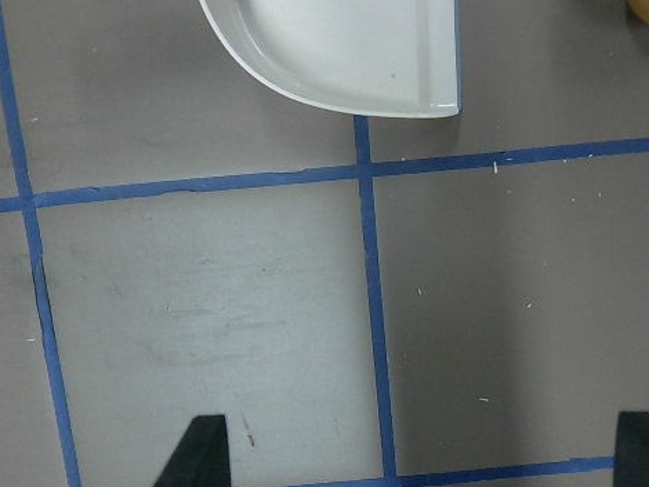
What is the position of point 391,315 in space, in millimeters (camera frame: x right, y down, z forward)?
(49, 53, 469)

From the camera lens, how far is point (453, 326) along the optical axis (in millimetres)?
468

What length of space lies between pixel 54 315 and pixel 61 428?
0.09 meters

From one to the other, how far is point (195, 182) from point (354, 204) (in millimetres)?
113

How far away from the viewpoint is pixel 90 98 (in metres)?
0.46

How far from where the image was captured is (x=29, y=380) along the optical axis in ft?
1.62

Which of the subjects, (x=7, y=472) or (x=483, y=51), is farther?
(x=7, y=472)

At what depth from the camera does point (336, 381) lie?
47.9cm

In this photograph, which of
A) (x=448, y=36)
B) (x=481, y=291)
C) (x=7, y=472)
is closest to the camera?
(x=448, y=36)

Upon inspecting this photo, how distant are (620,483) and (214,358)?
14.90 inches

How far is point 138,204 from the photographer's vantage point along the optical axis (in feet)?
1.54

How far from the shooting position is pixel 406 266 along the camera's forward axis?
0.46m

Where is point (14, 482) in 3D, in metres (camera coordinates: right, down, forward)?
(-0.236, 0.183, 0.508)

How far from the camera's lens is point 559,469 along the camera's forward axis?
0.48 meters

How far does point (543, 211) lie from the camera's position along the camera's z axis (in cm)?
45.1

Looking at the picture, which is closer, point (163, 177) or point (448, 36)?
point (448, 36)

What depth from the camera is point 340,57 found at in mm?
441

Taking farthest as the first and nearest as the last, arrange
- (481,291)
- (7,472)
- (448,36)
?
(7,472) > (481,291) > (448,36)

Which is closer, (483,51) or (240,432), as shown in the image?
(483,51)

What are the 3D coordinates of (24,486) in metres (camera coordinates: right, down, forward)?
(-0.229, 0.186, 0.508)

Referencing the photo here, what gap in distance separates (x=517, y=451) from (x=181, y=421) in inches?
10.05

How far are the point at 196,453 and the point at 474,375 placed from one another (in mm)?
380

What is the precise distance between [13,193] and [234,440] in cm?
23.8
